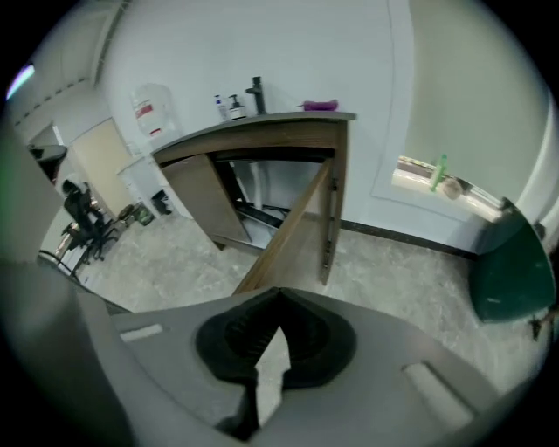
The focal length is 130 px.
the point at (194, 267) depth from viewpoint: 845 millimeters.
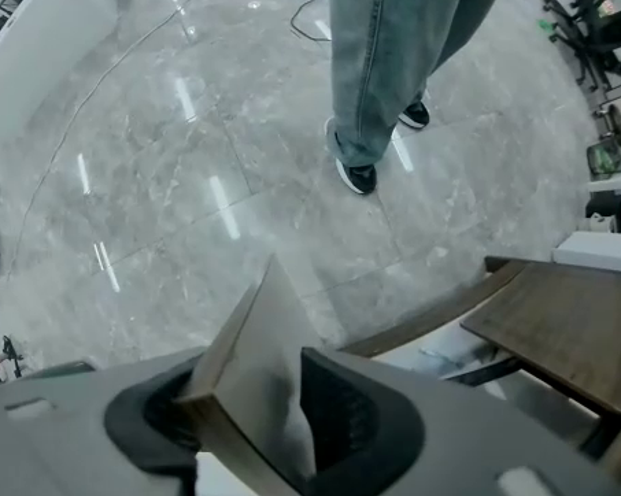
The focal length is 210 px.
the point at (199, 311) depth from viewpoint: 733 millimeters.
